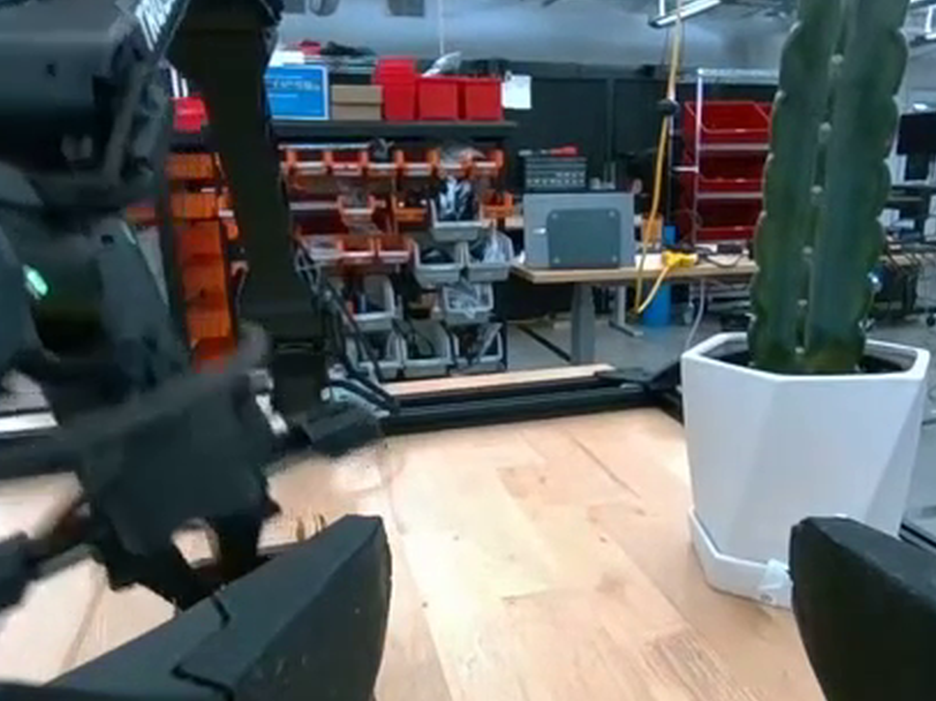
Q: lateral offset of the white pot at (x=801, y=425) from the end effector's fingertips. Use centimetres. Right: 13.8 centimetres.
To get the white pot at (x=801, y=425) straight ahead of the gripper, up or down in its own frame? Down.
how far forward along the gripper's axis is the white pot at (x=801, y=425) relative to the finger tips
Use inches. 10.5 inches.
